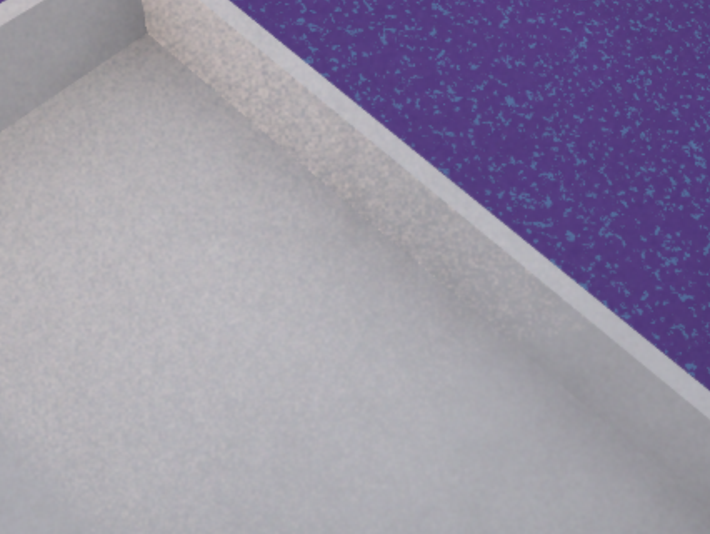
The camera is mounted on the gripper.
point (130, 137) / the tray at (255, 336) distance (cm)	7.4
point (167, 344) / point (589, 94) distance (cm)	17.1
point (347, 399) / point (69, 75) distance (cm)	13.0
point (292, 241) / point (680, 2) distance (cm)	19.2
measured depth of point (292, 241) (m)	0.197
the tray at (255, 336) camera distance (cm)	18.3
